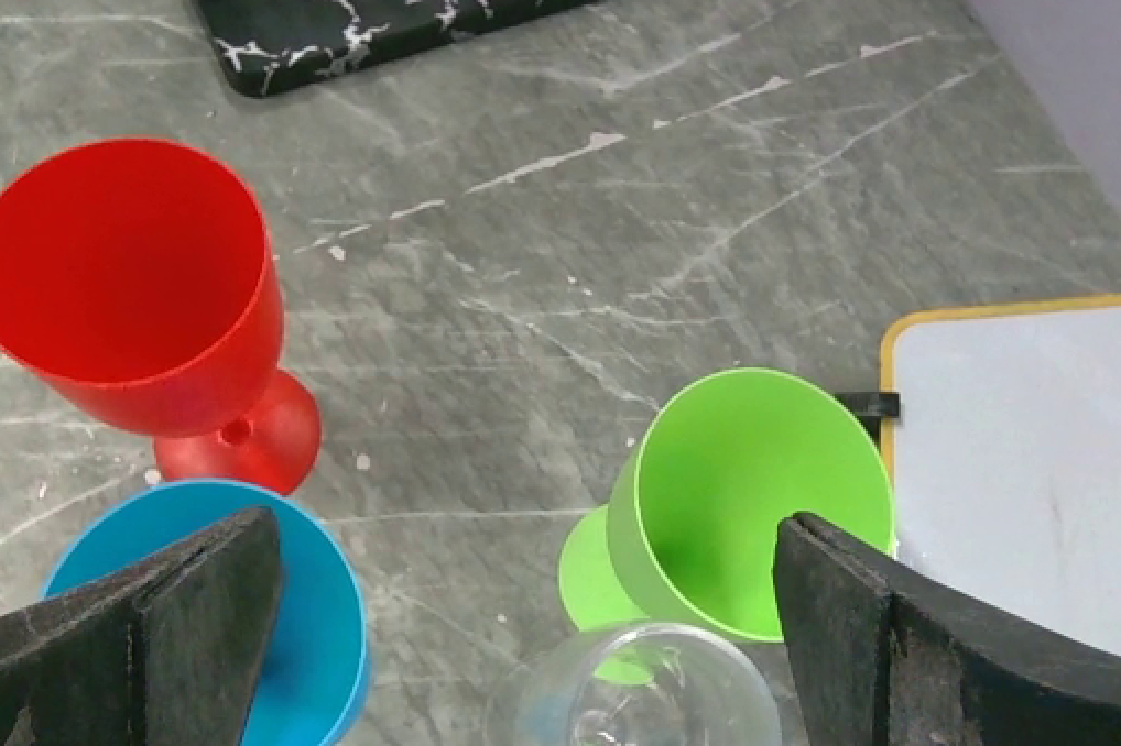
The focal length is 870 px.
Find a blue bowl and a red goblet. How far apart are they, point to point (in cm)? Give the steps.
Blue bowl: at (316, 676), depth ≈ 27.4 cm
Red goblet: at (120, 269), depth ≈ 29.7 cm
Offset across the image ≈ 15.3 cm
Depth offset = 29.7 - 27.4 = 2.3 cm
Straight-line distance = sqrt(offset across the image^2 + depth offset^2) = sqrt(15.3^2 + 2.3^2) = 15.5 cm
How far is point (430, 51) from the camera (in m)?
0.489
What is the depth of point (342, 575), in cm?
24.0
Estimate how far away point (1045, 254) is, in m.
0.514
